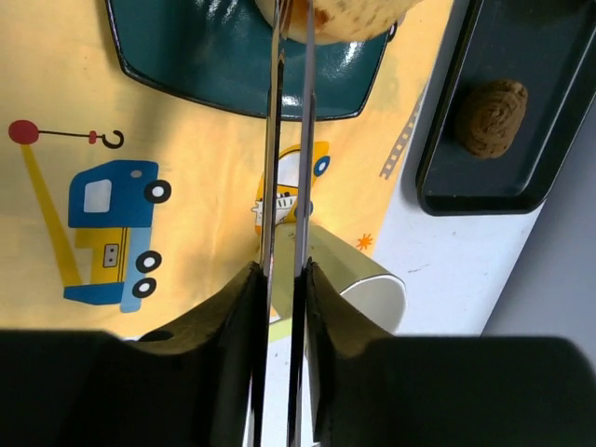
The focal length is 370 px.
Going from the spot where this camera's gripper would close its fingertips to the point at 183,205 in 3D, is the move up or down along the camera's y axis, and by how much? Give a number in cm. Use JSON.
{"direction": "up", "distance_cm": 3.4}

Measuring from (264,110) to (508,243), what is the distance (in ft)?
1.436

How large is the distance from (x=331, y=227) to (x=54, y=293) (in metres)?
0.225

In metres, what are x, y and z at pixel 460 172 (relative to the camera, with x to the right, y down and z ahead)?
(0.178, -0.062, 0.398)

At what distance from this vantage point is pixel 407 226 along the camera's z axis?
1.297 ft

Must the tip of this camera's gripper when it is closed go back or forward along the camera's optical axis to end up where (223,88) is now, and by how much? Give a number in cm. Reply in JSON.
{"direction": "forward", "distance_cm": 7.5}

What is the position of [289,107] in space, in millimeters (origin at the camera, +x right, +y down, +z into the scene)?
(-6, -84, 251)

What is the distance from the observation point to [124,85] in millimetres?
214

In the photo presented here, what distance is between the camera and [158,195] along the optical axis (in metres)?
0.252

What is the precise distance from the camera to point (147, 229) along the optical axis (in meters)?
0.259

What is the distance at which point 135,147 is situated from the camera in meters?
0.232

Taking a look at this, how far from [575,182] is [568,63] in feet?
0.583

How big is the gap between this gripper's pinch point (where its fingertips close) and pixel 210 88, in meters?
0.134

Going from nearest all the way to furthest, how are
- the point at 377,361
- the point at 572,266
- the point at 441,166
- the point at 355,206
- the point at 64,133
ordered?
1. the point at 377,361
2. the point at 64,133
3. the point at 355,206
4. the point at 441,166
5. the point at 572,266

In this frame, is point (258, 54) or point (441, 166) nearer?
point (258, 54)

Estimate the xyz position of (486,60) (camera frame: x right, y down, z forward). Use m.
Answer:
(0.180, -0.161, 0.346)

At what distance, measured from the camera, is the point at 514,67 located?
0.369m

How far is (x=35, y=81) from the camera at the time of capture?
195mm

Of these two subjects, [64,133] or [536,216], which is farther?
[536,216]

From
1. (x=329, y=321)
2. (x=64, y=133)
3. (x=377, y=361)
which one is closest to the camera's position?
(x=377, y=361)

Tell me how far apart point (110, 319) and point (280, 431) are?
27.8 centimetres

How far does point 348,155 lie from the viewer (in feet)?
1.032

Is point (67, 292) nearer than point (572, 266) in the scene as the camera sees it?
Yes

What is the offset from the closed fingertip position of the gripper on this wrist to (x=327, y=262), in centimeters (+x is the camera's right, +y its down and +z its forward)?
(2.6, 0.6, 9.6)

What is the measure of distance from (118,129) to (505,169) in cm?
41.8

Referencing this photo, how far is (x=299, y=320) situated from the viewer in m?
0.134

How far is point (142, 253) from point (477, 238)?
40.5 cm
